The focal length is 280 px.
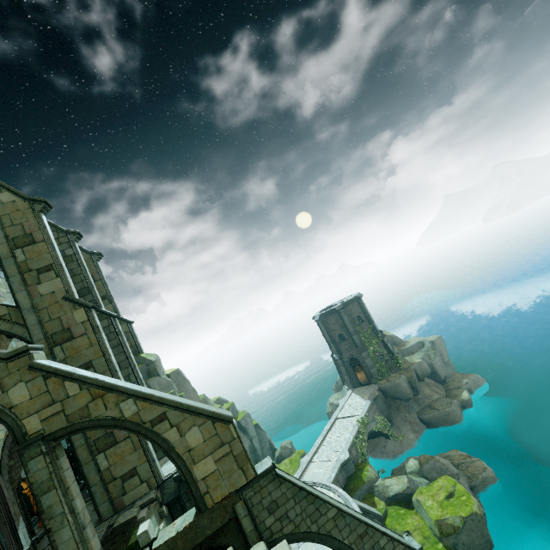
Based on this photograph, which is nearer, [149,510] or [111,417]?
[111,417]

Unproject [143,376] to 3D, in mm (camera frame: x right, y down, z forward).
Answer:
(-9546, 7418, 20031)

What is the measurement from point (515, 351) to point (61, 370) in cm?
6487

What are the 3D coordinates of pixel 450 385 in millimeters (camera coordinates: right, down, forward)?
(20180, 12681, 31578)

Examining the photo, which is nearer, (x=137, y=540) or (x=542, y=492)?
(x=137, y=540)

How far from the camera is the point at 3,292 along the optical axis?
58.7ft

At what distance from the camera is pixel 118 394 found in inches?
384

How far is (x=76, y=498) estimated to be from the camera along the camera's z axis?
29.5ft

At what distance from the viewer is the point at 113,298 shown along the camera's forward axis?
22.2 metres

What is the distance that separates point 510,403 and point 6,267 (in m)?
46.6

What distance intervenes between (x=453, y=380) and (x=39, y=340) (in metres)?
38.5

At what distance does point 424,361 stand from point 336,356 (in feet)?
35.0

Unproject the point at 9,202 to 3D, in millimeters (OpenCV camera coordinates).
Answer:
(-13760, -3757, 14227)

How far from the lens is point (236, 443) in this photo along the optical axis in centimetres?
1036

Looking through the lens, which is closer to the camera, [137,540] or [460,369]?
[137,540]

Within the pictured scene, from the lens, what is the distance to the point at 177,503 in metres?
12.8

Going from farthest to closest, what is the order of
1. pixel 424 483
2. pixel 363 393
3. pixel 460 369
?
1. pixel 460 369
2. pixel 363 393
3. pixel 424 483

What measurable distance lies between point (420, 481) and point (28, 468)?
77.0ft

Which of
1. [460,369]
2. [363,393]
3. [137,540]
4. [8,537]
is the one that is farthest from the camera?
[460,369]

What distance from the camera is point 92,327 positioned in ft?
45.0

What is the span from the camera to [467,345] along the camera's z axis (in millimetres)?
59062

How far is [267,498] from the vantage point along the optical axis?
10172mm

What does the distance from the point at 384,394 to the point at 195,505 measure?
85.4 ft
